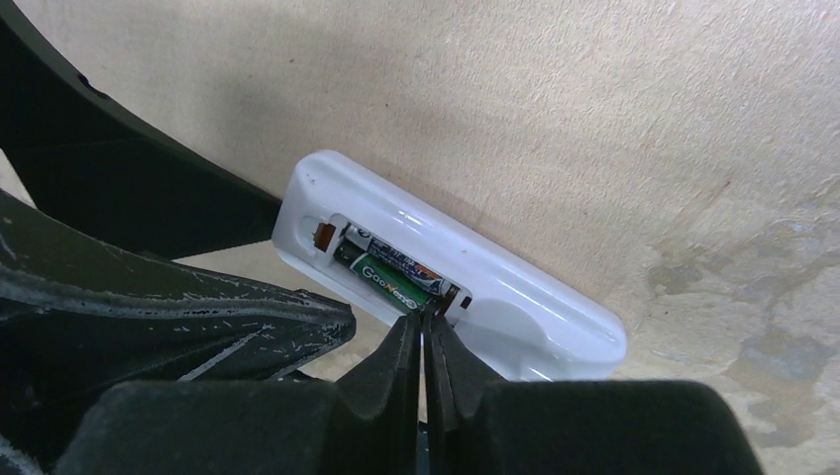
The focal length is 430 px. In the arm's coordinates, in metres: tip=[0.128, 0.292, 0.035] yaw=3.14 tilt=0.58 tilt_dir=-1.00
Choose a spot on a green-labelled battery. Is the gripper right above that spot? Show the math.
Green-labelled battery: pixel (383, 277)
Spot straight below the gripper: (445, 289)
Error right in the image ≈ -0.015 m
Error up in the image ≈ 0.012 m
Image right, in the arm's axes = (cos(yaw), sin(yaw)) = (cos(3.14), sin(3.14)) = (-1.000, 0.002)
Image up, in the arm's axes = (-sin(yaw), cos(yaw)) = (-0.002, -1.000)
Move = error right · image right + error up · image up = -0.015 · (-1.000, 0.002) + 0.012 · (-0.002, -1.000) = (0.015, -0.012) m
Target = tip + move = (0.128, 0.292) + (0.015, -0.012) = (0.143, 0.280) m
Length of the move = √(0.015² + (-0.012)²) = 0.019 m
Lined up (within 0.02 m)? 0.019 < 0.02, so yes
